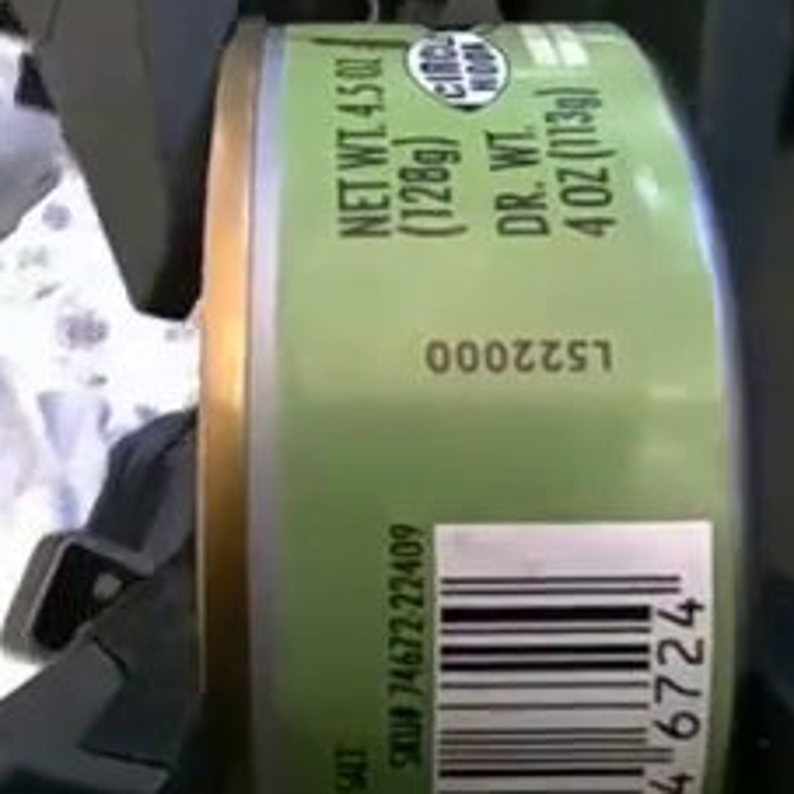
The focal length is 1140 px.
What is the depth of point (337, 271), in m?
0.070
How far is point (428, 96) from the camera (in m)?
0.077
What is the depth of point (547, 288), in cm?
6.9
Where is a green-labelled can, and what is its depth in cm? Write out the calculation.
Pixel: (466, 484)
Endpoints: (204, 498), (743, 498)
Apparent size = 743 − 204 = 539 px
Real size ≈ 3.2 cm
Distance from the camera = focal length × real size / apparent size = 1140 × 3.2 / 539 = 6.8 cm
